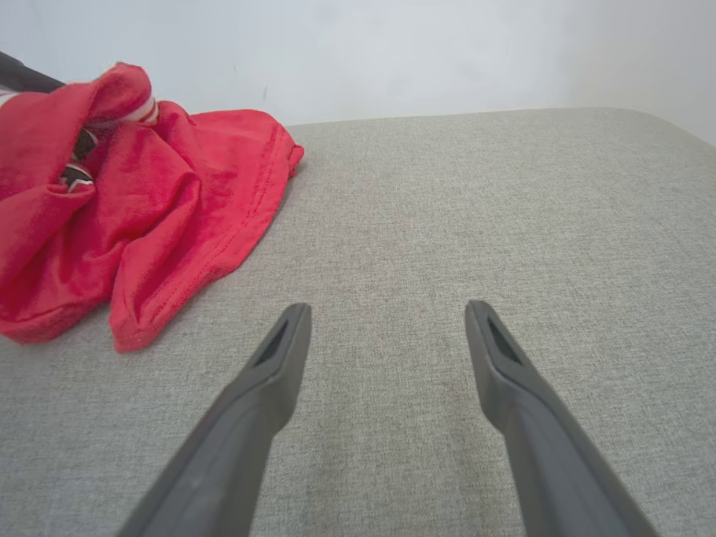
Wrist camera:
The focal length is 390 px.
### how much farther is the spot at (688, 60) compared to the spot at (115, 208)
about 0.312 m

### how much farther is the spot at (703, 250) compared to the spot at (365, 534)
about 0.076 m

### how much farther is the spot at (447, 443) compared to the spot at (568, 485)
about 0.089 m

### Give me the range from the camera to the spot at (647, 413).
about 0.141 m

